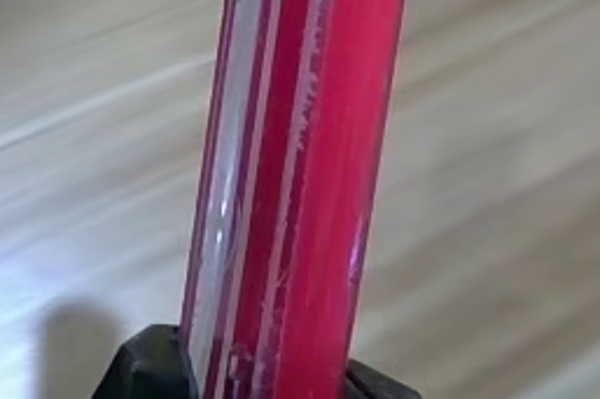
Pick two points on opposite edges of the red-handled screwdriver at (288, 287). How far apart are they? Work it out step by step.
Real size ≈ 2.0 cm
Endpoints: (190, 273), (356, 297)
Apparent size = sqrt((356 - 190)^2 + (297 - 273)^2) = 168 px
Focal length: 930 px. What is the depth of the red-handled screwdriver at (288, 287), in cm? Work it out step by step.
Distance from the camera = focal length * real size / apparent size = 930 * 2.0 / 168 = 11.1 cm
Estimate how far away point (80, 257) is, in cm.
26.1
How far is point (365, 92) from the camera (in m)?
0.10
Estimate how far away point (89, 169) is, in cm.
26.8
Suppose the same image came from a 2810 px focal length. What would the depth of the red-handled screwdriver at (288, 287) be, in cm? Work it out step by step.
Distance from the camera = focal length * real size / apparent size = 2810 * 2.0 / 168 = 33.5 cm
